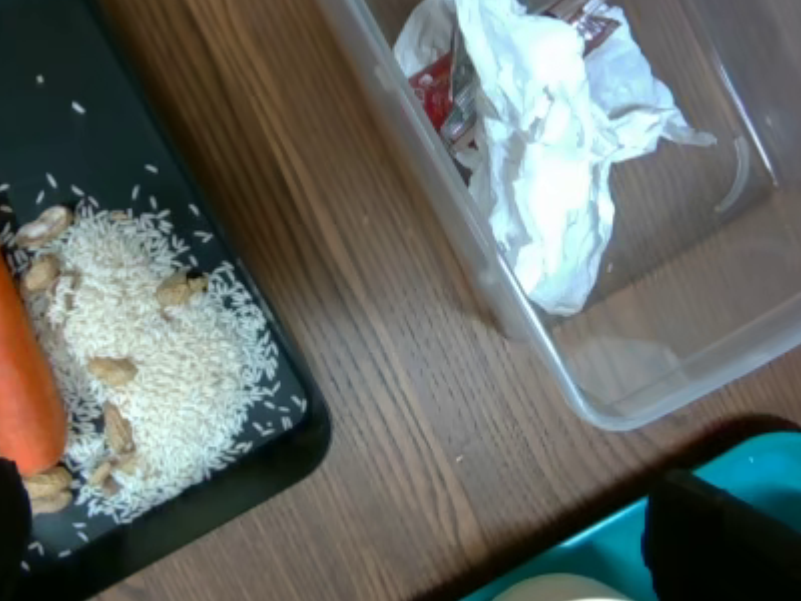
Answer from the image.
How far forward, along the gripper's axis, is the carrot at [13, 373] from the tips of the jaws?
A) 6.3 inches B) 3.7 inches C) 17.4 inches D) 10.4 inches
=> A
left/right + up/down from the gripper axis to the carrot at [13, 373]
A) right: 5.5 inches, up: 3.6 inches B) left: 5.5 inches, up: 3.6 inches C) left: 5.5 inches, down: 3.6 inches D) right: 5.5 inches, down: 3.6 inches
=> C
